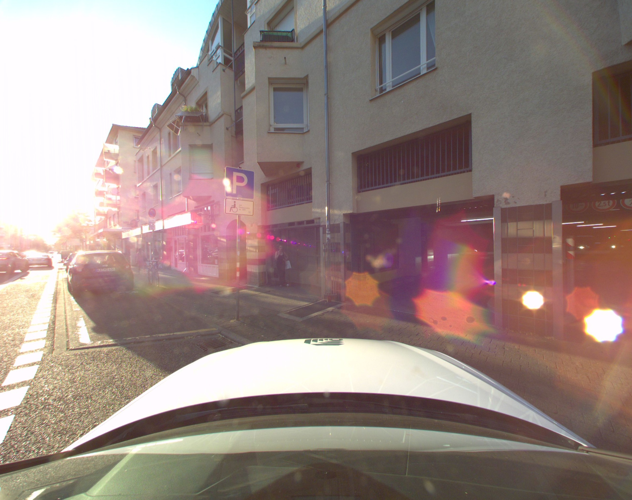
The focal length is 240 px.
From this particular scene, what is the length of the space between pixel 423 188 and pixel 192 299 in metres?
7.05

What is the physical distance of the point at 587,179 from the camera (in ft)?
11.4

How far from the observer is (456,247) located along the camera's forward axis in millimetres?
13524

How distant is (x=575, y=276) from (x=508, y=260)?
7.55 m

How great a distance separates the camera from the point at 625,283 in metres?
7.07

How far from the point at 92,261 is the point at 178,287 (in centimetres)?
284

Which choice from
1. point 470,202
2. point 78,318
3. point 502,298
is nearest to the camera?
point 502,298

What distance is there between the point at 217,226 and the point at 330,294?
725 centimetres

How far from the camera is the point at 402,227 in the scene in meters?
9.82

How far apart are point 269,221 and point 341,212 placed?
341cm

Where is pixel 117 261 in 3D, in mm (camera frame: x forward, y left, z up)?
(8794, 7541, -476)

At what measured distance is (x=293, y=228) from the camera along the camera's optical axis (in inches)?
380

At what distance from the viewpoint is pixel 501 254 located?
4012 mm

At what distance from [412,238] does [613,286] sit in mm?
5684

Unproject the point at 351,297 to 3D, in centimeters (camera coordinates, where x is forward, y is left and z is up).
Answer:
(646, -85, -132)

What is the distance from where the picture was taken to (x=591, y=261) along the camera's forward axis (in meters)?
14.0

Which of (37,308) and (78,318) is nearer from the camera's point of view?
(78,318)

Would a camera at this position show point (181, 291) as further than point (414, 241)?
No

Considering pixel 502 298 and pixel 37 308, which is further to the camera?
pixel 37 308

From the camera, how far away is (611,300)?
5491 mm

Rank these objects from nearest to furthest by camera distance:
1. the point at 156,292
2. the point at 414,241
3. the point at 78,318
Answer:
1. the point at 78,318
2. the point at 156,292
3. the point at 414,241

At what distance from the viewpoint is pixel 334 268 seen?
6.41 m

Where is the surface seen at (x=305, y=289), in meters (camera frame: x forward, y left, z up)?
(8.02, 0.51, -1.37)
